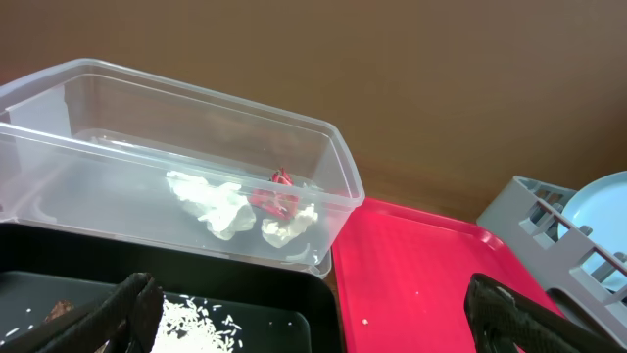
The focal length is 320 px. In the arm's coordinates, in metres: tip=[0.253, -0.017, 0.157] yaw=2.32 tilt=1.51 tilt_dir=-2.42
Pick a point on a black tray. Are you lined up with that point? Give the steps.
Black tray: at (60, 265)
Spot straight below the gripper: below the image
Error right in the image ≈ -0.150 m
Error up in the image ≈ 0.108 m
Image right, in the arm's axes = (cos(yaw), sin(yaw)) = (cos(2.32), sin(2.32)) = (-0.681, 0.732)
Image up, in the arm's axes = (-sin(yaw), cos(yaw)) = (-0.732, -0.681)
Move = error right × image right + error up × image up = -0.150 × (-0.681, 0.732) + 0.108 × (-0.732, -0.681) = (0.023, -0.183) m
Target = tip + move = (0.253, -0.017) + (0.023, -0.183) = (0.276, -0.200) m
Distance to move = √(0.023² + (-0.183)²) = 0.184 m
Lined up (within 0.02 m)? 0.184 ≥ 0.02, so no
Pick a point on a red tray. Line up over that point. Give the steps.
Red tray: at (409, 253)
Spot straight below the gripper: below the image
Error right in the image ≈ 0.190 m
Error up in the image ≈ 0.248 m
Image right, in the arm's axes = (cos(yaw), sin(yaw)) = (cos(2.32), sin(2.32)) = (-0.681, 0.732)
Image up, in the arm's axes = (-sin(yaw), cos(yaw)) = (-0.732, -0.681)
Move = error right × image right + error up × image up = 0.190 × (-0.681, 0.732) + 0.248 × (-0.732, -0.681) = (-0.311, -0.030) m
Target = tip + move = (0.253, -0.017) + (-0.311, -0.030) = (-0.058, -0.047) m
Distance to move = √((-0.311)² + (-0.030)²) = 0.312 m
Lined up already (within 0.02 m)? 0.312 ≥ 0.02, so no
